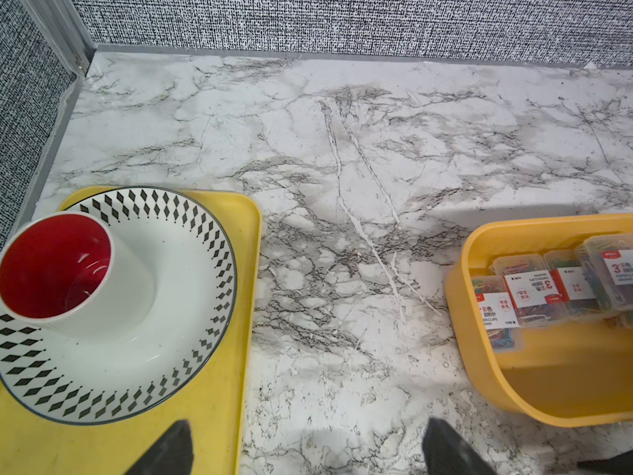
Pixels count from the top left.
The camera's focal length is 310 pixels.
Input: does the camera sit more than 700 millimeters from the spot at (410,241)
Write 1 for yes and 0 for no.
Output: 0
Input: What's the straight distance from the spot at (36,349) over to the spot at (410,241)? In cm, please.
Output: 36.4 centimeters.
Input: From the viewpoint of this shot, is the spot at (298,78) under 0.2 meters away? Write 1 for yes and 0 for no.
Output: 0
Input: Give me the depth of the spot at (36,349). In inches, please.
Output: 9.8 inches.
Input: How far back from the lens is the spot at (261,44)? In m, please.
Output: 0.491 meters.
